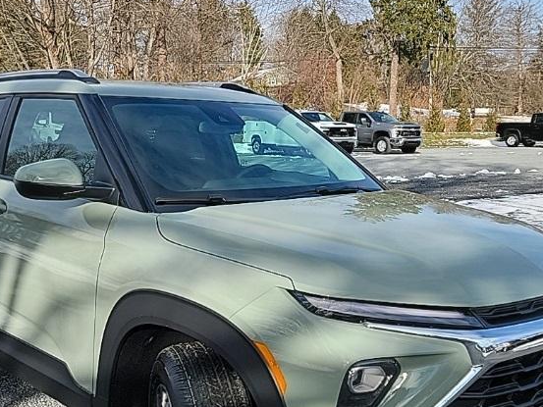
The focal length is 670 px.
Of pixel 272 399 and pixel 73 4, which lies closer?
pixel 272 399

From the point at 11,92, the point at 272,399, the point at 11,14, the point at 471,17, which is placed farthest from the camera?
the point at 471,17

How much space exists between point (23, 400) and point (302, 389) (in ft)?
7.44

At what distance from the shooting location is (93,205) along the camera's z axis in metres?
2.60

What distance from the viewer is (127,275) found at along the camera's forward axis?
7.73ft

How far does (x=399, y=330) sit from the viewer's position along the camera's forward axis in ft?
6.07

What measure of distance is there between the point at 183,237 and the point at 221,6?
21094 mm

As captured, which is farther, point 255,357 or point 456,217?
point 456,217

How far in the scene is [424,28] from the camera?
41.9 meters

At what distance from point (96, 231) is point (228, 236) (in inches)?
23.9

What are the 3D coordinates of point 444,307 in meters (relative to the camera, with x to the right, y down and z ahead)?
(0.49, 0.29, 1.91)

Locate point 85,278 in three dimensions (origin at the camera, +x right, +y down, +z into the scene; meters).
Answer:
(-0.69, 0.28, 2.53)

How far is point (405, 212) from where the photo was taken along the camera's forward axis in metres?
2.71

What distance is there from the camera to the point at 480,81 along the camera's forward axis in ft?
179

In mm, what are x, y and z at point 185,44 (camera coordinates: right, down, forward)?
(-2609, -4810, 20108)

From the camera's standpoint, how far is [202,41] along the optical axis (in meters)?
21.1

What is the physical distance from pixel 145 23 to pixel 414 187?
9.47m

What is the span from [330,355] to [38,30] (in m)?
16.5

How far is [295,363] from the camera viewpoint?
188cm

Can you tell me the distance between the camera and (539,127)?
107 feet

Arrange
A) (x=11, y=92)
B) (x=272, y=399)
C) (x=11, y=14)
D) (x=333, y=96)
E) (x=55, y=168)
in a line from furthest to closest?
(x=333, y=96) → (x=11, y=14) → (x=11, y=92) → (x=55, y=168) → (x=272, y=399)

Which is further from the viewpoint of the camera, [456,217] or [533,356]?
[456,217]

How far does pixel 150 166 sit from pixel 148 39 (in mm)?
17258
